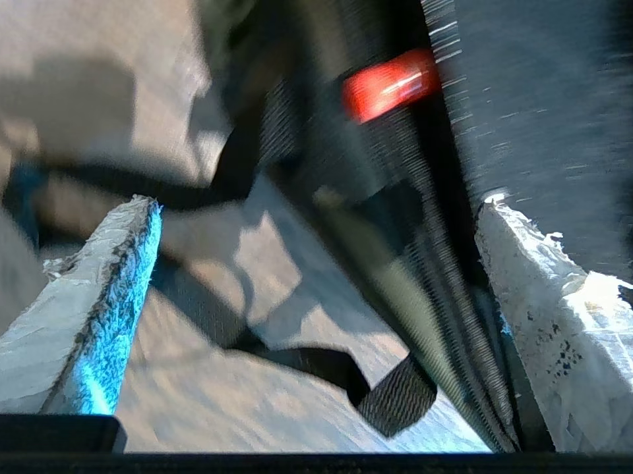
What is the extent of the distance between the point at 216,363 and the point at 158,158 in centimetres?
15.3

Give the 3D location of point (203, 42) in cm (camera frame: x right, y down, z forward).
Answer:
(-6.6, -11.2, 23.9)

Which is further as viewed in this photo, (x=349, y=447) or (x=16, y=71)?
(x=349, y=447)

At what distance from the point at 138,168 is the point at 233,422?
20.8 centimetres

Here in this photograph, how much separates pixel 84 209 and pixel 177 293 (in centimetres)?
8.0

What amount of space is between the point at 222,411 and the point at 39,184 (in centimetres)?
20.7

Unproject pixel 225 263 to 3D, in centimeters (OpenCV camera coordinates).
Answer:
(-6.3, 1.8, 28.3)

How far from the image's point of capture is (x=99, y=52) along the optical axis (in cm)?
22.6

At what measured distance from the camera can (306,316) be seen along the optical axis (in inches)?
12.34

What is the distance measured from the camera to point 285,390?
33.2cm

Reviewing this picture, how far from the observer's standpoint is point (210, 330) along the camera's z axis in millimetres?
296

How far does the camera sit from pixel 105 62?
0.228 metres

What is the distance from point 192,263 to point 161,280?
0.023 m

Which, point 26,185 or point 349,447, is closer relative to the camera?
point 26,185

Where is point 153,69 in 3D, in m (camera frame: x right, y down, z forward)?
(-0.094, -0.097, 0.236)

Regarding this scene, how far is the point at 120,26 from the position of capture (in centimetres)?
22.5

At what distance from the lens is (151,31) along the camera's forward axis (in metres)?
0.230

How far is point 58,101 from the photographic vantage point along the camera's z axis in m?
0.226

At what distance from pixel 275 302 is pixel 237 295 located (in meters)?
0.028

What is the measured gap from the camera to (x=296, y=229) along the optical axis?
0.290 m
